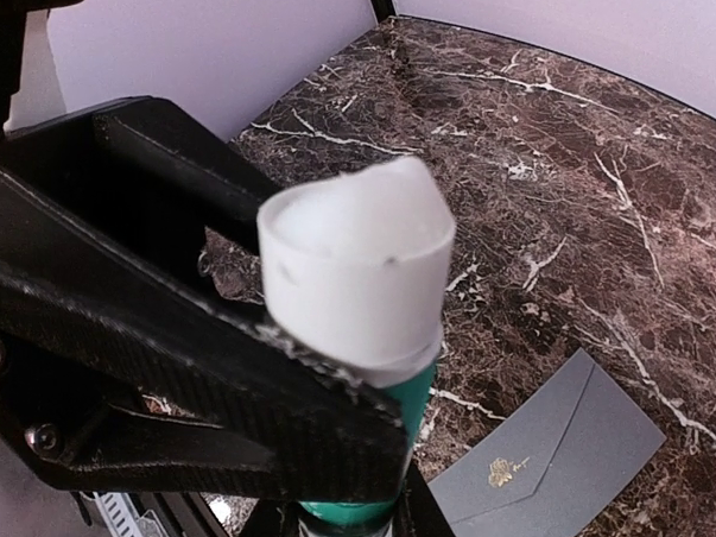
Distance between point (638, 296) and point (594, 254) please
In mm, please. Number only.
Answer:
58
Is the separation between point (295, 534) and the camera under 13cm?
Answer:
Yes.
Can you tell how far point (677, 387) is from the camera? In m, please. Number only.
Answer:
0.255
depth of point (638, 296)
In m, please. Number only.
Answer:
0.303
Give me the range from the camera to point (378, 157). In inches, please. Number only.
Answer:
18.6
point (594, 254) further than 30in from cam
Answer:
No.
